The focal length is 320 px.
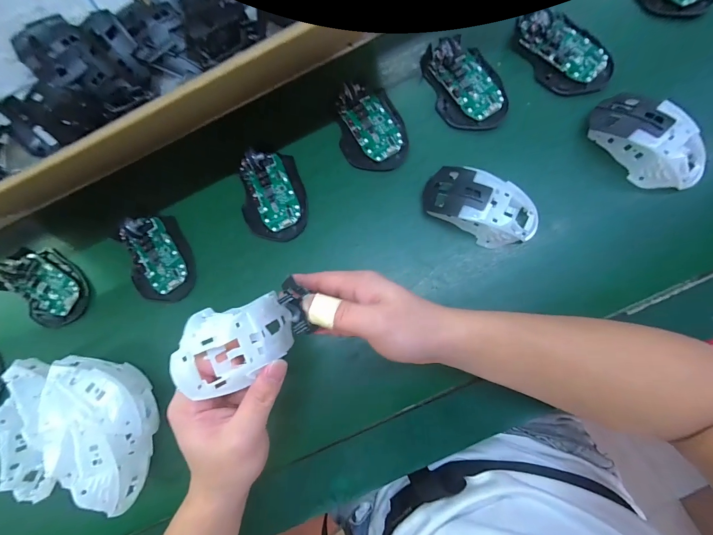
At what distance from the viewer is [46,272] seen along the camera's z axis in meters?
0.379

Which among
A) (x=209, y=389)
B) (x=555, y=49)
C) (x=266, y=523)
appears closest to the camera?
(x=209, y=389)

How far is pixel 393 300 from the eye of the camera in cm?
24.3

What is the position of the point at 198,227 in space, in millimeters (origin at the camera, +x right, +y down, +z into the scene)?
(-189, -48, 378)

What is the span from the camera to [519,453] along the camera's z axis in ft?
1.097

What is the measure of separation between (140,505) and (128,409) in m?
0.147

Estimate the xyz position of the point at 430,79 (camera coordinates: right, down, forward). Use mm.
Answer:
(85, -218, 367)

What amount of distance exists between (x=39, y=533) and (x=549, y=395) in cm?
56.6

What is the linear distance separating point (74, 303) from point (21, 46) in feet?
0.900

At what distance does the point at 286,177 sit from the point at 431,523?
1.244 feet

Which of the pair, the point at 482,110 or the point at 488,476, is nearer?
the point at 488,476

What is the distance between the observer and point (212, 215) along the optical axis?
1.236ft

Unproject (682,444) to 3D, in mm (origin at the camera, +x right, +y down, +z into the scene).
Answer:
(244, 132, 237)

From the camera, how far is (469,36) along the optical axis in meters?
0.362

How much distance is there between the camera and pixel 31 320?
37.7 cm

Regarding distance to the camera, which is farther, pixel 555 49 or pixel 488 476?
pixel 555 49

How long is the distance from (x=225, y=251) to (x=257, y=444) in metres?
0.217

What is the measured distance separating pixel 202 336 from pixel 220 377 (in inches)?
1.31

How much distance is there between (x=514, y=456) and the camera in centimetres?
33.0

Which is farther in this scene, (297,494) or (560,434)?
(560,434)

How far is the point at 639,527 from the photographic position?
28.9cm

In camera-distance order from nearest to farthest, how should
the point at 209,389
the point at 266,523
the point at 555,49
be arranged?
the point at 209,389 → the point at 266,523 → the point at 555,49

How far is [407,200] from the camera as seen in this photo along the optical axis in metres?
0.352
